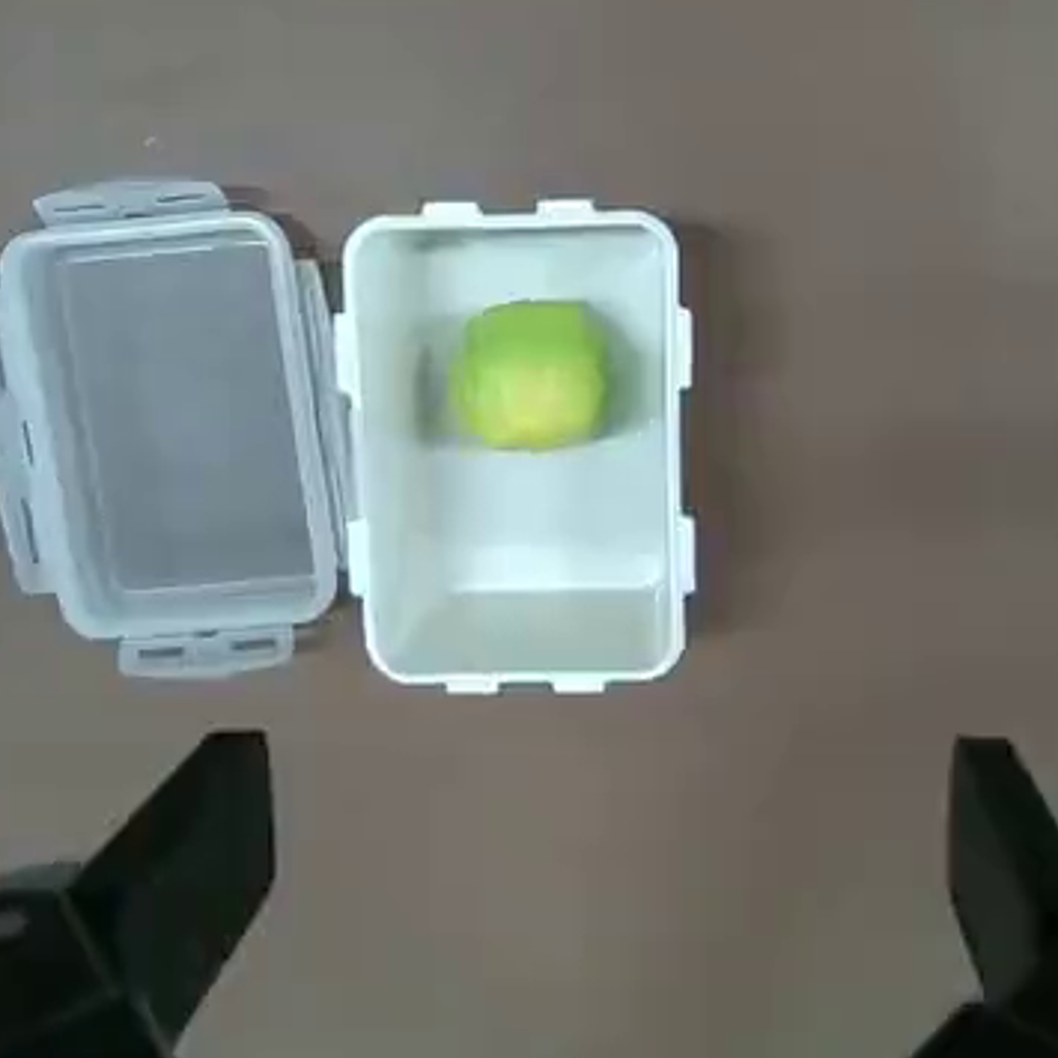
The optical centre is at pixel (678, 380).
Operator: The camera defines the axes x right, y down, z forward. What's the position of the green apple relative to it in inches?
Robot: -2.6, -0.2, 20.8
